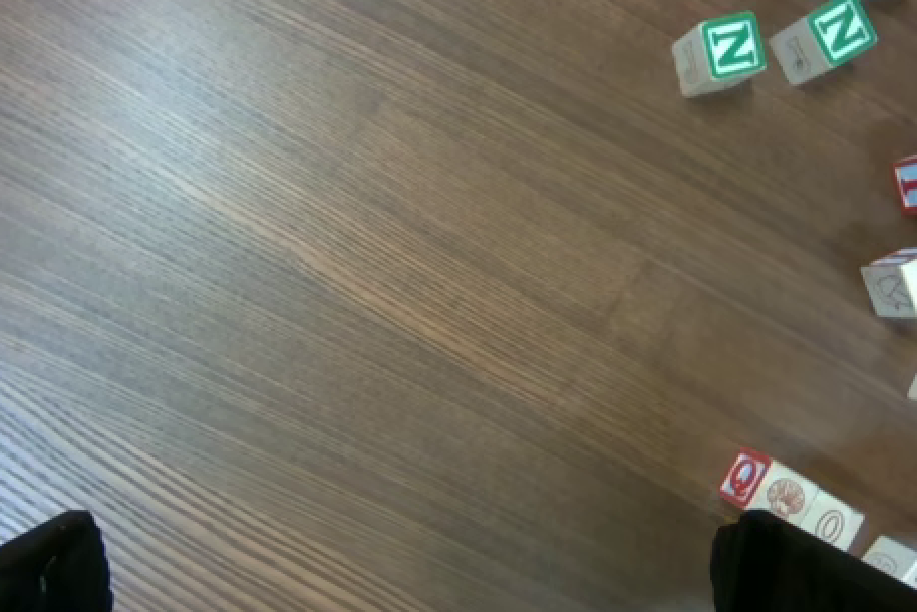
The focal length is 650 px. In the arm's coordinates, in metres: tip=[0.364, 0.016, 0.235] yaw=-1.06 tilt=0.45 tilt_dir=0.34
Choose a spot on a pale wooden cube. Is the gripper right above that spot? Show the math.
Pale wooden cube: pixel (915, 287)
Where the gripper would land: (379, 374)
Gap right in the image ≈ 0.276 m
Gap up in the image ≈ 0.047 m
Image right, in the arm's axes = (cos(yaw), sin(yaw)) = (cos(-1.06), sin(-1.06)) = (0.489, -0.872)
Image up, in the arm's axes = (-sin(yaw), cos(yaw)) = (0.872, 0.489)
Move = gap right × image right + gap up × image up = 0.276 × (0.489, -0.872) + 0.047 × (0.872, 0.489) = (0.176, -0.218) m
Goal = tip + move = (0.364, 0.016) + (0.176, -0.218) = (0.540, -0.202) m
Distance to move = √(0.176² + (-0.218)²) = 0.280 m
Lined up (within 0.02 m)? 0.280 ≥ 0.02, so no
